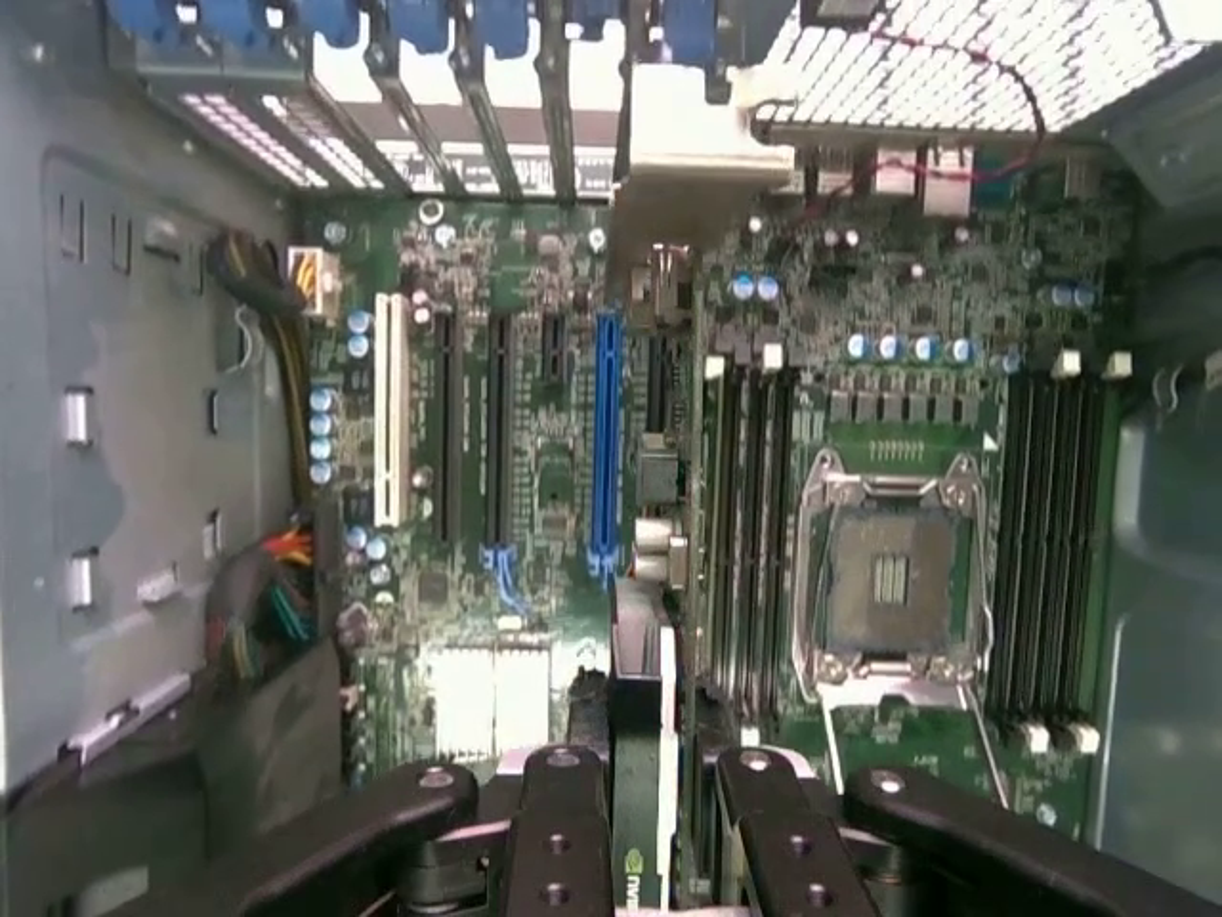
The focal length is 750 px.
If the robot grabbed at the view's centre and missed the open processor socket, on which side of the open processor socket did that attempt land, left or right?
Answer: Left
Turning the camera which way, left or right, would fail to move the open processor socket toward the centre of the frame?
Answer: Left
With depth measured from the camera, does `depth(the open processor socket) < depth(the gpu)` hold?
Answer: No
